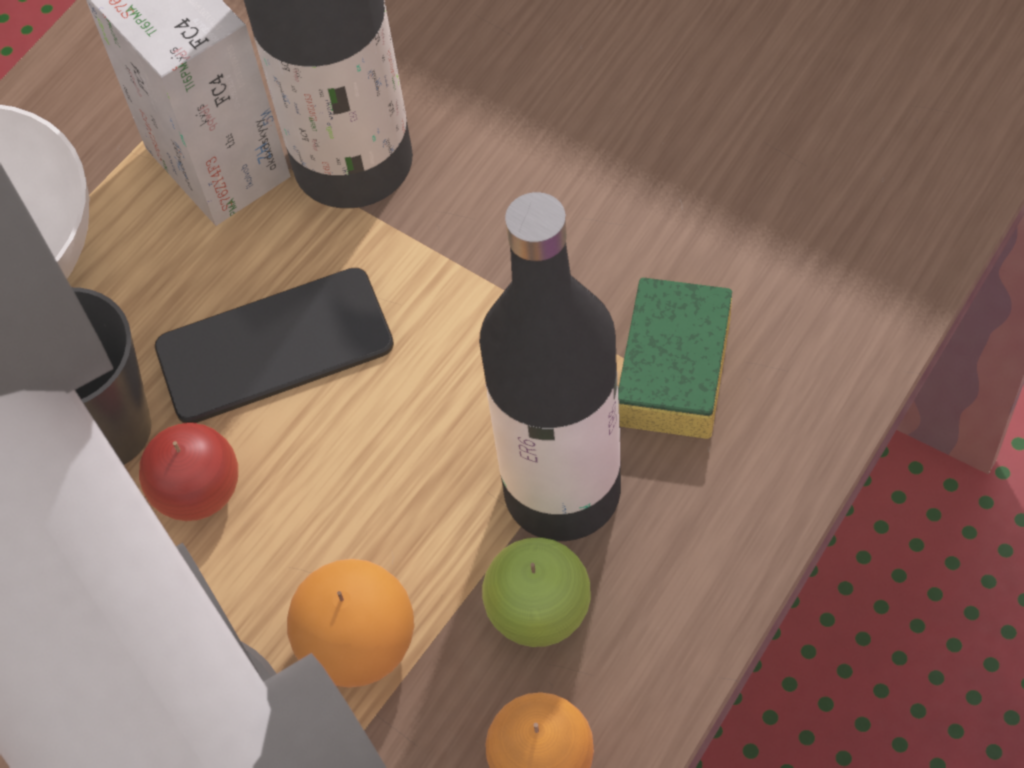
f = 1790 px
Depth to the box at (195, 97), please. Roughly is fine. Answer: 1167 mm
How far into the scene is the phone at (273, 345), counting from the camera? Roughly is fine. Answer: 1211 mm
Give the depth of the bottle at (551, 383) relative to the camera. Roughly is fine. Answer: 967 mm
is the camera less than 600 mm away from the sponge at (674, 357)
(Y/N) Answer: N
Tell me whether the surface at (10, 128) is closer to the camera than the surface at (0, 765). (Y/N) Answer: N
